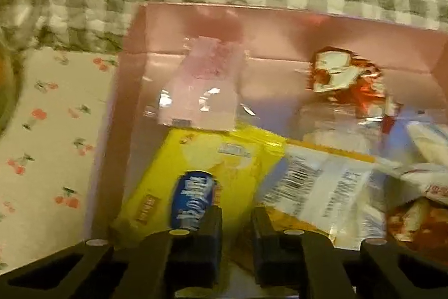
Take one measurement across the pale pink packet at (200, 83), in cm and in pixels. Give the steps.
Actual span ≈ 3.9 cm
Edge pixels: (169, 79), (239, 88)
Apparent span = √((239 − 169)² + (88 − 79)²) = 71 px
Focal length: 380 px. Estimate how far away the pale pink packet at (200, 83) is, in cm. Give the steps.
Depth = focal length × actual span ÷ apparent span = 380 × 3.9 ÷ 71 = 20.9 cm
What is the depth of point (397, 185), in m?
0.181
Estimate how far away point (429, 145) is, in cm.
21.3
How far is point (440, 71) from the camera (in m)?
0.277
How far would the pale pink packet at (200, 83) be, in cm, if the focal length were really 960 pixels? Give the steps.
Depth = focal length × actual span ÷ apparent span = 960 × 3.9 ÷ 71 = 52.7 cm
